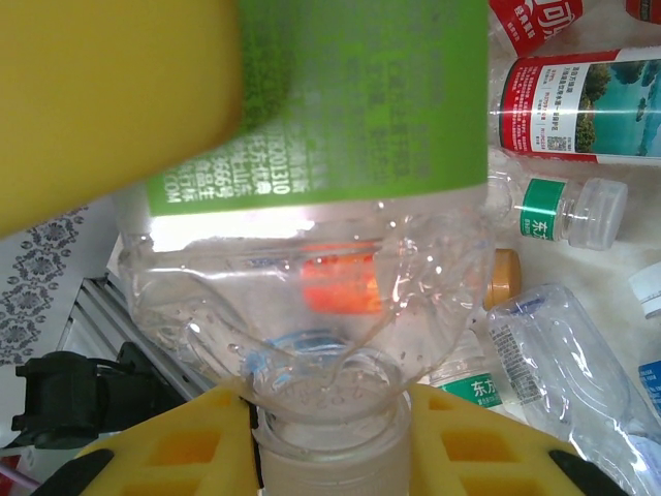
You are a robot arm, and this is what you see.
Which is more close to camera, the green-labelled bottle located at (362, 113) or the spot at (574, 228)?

The green-labelled bottle located at (362, 113) is nearer.

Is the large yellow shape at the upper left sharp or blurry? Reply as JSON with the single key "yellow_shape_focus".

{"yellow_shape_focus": "blurry"}

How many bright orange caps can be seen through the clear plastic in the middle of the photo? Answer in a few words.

Just one

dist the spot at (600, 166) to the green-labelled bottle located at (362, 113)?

My estimate is 26.5 cm.

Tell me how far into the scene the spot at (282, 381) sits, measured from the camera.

The spot at (282, 381) sits about 6.6 cm away.

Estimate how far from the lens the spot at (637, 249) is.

Around 23.9 cm.

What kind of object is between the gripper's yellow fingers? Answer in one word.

Bottle

